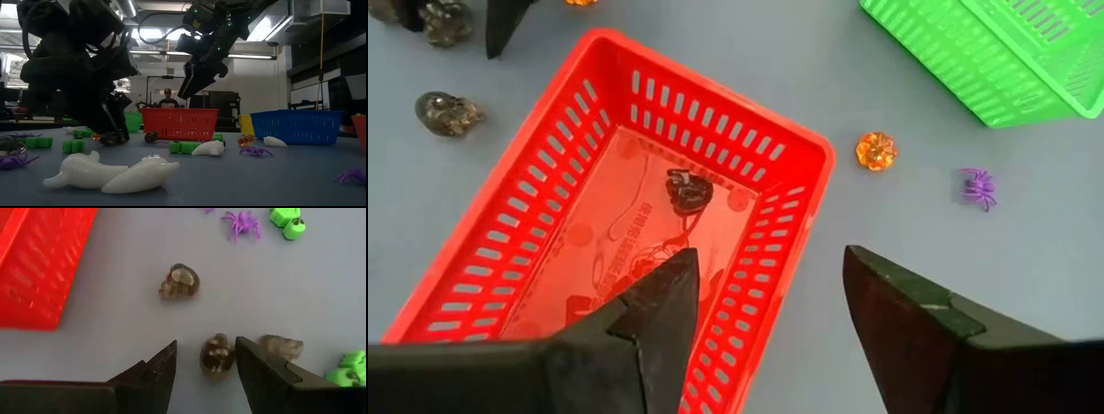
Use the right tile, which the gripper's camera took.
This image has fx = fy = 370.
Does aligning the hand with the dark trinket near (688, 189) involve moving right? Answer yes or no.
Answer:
No.
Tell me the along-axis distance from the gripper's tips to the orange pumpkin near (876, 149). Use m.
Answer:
0.124 m.
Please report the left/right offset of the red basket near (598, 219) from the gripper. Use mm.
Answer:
78 mm left.
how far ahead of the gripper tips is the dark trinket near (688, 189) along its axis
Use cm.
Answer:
8.4 cm.
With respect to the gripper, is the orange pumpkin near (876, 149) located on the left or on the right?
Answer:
Right.
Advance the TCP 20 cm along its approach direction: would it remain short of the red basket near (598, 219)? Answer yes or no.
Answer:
No.
